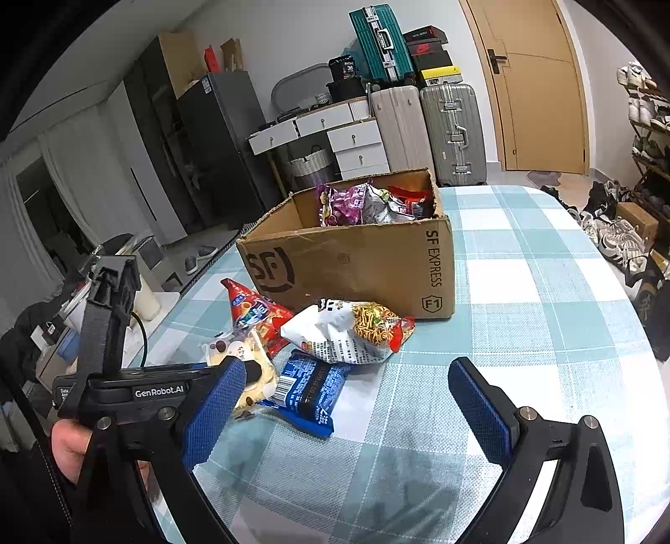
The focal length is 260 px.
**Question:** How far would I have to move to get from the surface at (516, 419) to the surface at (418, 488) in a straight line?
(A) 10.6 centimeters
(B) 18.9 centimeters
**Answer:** A

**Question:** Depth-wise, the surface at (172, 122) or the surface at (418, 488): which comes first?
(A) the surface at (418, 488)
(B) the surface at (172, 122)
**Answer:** A

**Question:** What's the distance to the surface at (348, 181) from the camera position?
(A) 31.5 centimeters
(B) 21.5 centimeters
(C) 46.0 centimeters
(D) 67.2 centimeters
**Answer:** A

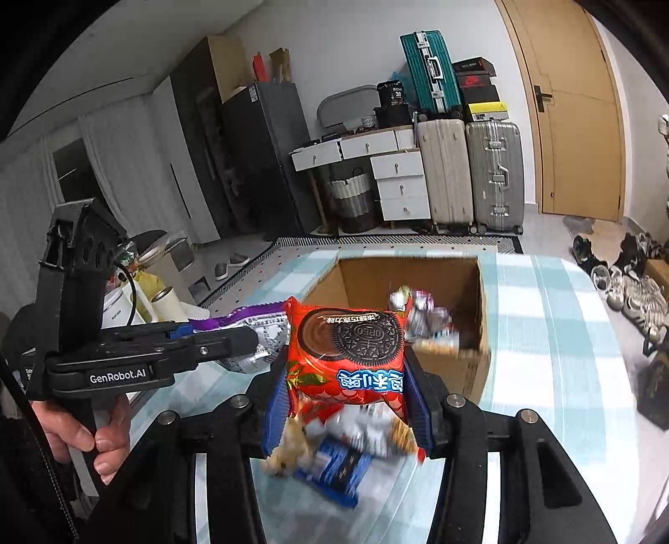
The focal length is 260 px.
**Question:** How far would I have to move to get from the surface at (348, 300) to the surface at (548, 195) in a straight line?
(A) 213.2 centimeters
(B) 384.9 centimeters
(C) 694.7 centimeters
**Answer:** A

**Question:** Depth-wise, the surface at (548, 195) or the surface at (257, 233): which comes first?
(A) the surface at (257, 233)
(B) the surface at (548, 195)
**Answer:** B

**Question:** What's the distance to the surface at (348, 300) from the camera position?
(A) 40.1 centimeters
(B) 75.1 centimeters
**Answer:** A

